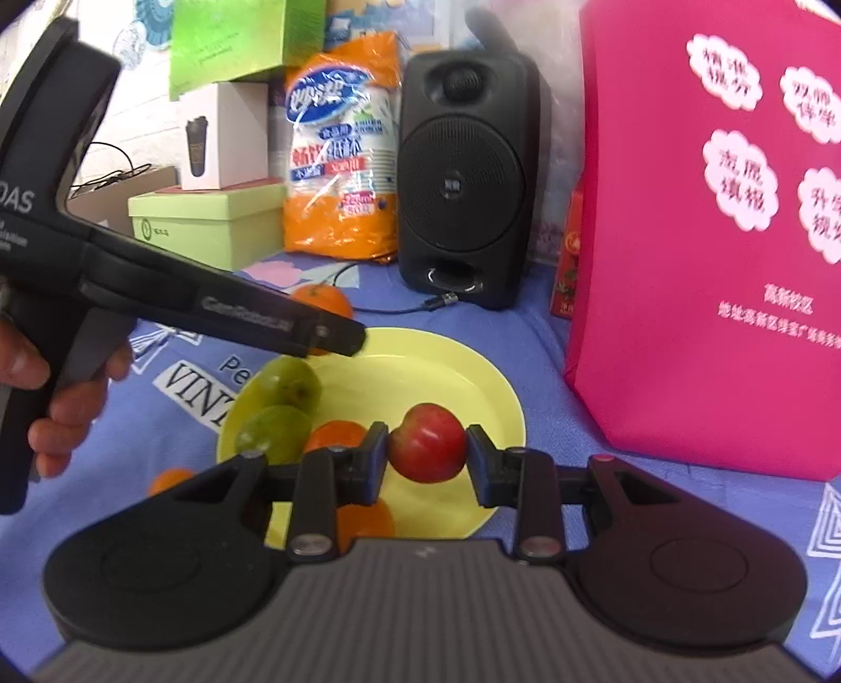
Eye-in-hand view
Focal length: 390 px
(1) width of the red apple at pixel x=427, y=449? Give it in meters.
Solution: Roughly 0.026 m.
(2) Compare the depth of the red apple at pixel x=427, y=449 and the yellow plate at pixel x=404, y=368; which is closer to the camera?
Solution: Closer: the red apple
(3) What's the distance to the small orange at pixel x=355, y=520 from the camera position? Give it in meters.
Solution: Roughly 0.145 m from the viewpoint.
